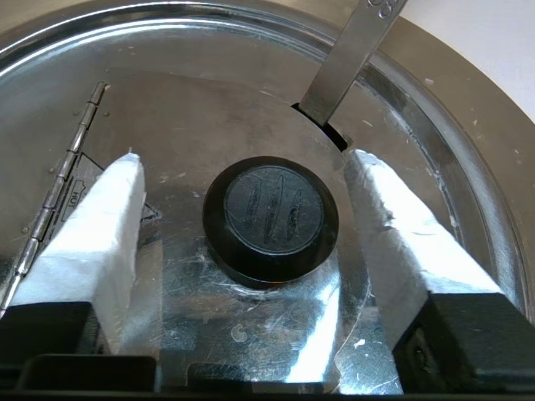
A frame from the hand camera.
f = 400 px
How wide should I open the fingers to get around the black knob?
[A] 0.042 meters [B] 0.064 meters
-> A
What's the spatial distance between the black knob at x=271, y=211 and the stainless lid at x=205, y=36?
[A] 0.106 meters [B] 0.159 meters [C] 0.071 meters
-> A
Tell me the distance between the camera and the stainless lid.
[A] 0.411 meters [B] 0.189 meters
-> B
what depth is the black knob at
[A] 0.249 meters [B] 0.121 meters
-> B
